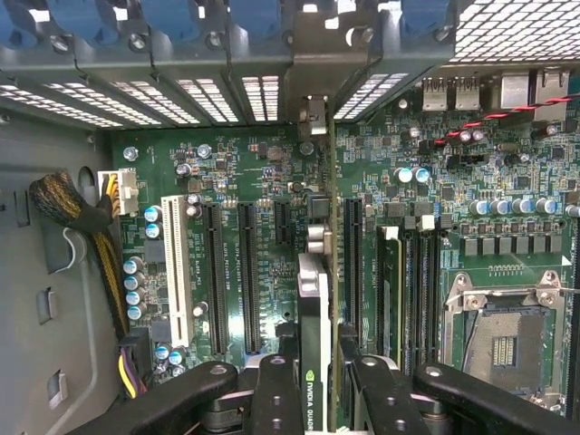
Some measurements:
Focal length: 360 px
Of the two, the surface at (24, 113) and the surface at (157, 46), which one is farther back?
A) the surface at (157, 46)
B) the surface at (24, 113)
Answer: B
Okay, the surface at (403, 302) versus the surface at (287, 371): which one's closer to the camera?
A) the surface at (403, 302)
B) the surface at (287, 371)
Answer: B
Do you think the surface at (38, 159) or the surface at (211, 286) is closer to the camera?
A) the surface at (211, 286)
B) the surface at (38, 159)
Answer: B
